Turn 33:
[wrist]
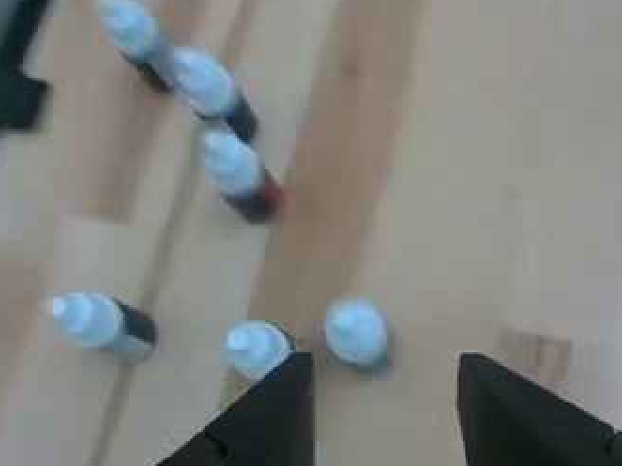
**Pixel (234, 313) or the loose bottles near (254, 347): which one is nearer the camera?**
The nearer one is the loose bottles near (254, 347).

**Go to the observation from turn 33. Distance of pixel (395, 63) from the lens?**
It's about 0.250 metres away.

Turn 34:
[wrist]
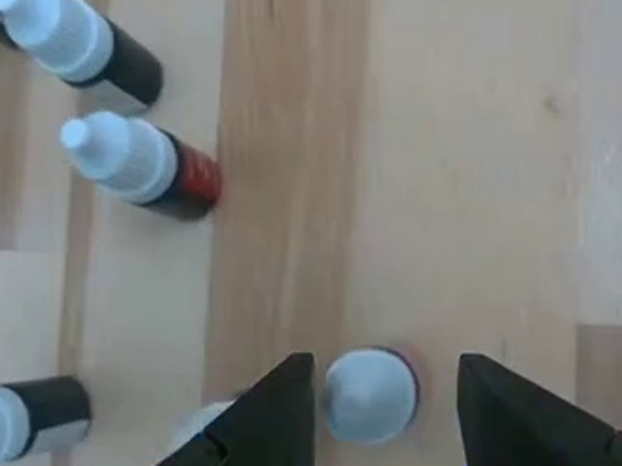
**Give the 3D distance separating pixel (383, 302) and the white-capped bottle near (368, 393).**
Best guess: 0.038 metres.

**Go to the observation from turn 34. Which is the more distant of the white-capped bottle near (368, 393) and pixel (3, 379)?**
Pixel (3, 379) is deeper.

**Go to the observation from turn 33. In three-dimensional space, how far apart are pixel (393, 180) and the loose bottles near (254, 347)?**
Close to 0.089 metres.

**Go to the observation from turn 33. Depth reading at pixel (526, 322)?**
0.202 metres or so.

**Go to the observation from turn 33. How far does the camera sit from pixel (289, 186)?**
About 0.242 metres from the camera.

